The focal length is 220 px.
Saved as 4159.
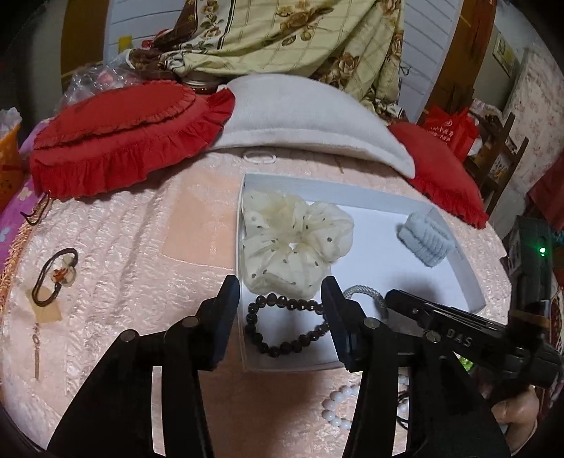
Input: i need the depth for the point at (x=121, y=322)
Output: about 0.14 metres
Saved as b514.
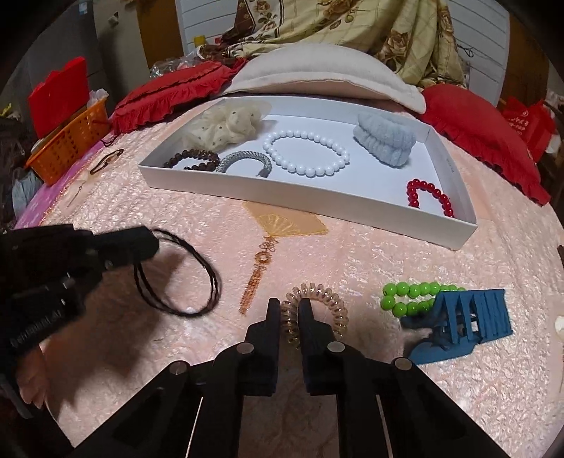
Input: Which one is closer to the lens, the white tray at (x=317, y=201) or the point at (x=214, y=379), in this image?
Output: the point at (x=214, y=379)
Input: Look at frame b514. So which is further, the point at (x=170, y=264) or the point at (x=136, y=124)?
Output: the point at (x=136, y=124)
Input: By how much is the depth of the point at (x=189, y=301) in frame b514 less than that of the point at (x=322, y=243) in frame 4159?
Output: 0.06 metres
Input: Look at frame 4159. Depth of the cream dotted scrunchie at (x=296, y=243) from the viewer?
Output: about 0.20 metres
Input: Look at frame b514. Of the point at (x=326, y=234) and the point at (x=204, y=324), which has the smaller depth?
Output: the point at (x=204, y=324)
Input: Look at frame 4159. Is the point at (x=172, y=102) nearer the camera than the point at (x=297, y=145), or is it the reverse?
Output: the point at (x=172, y=102)
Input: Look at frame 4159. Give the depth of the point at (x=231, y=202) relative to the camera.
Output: about 0.26 metres
